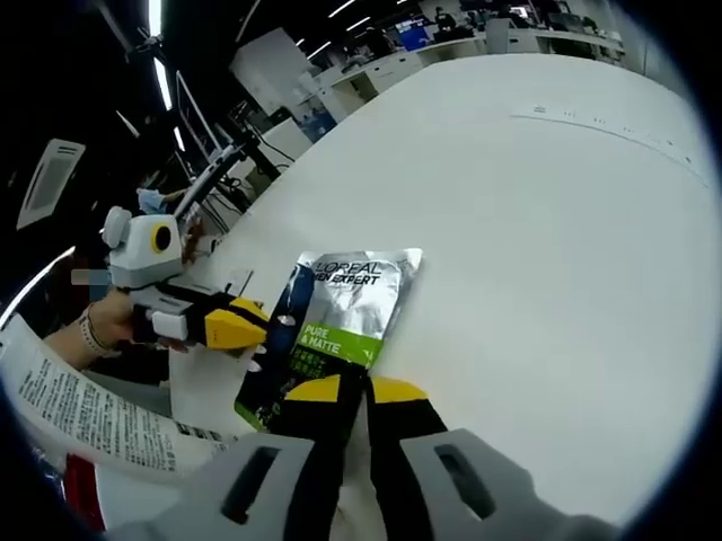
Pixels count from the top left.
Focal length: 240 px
[INFO] point x=520, y=187 range from camera: 14.1 cm
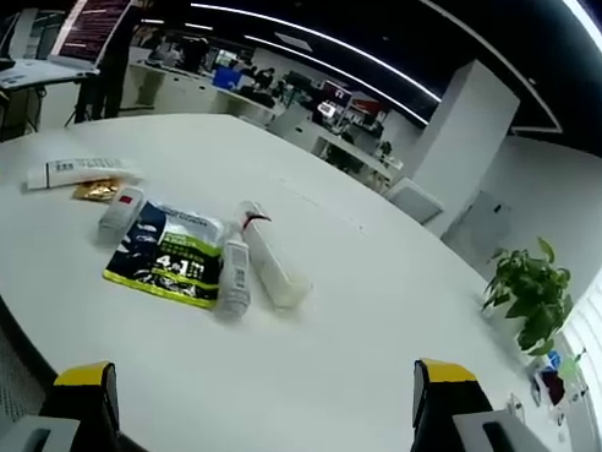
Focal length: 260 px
[INFO] point x=180, y=359 range from camera: 17.0 cm
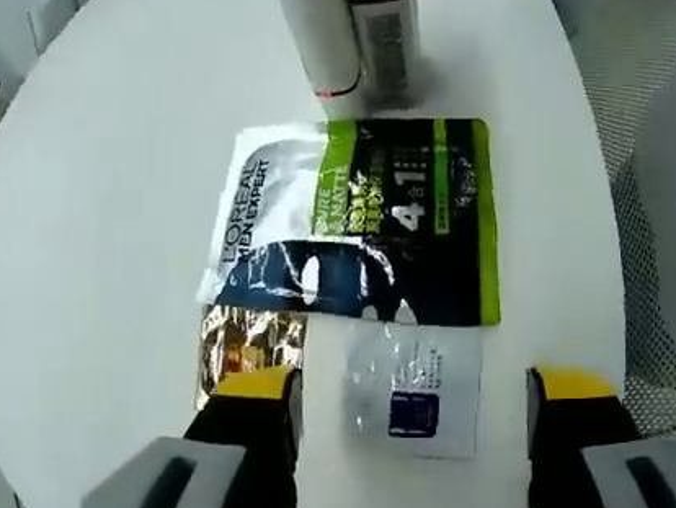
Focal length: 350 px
[INFO] point x=624, y=394 range from camera: 12.0 cm
